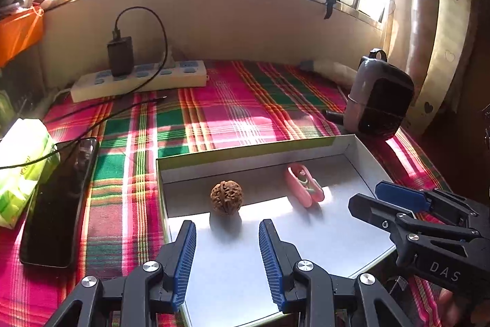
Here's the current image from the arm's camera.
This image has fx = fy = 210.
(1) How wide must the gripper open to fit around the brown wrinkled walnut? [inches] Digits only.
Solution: 1.1
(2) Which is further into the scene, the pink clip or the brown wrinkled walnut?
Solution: pink clip
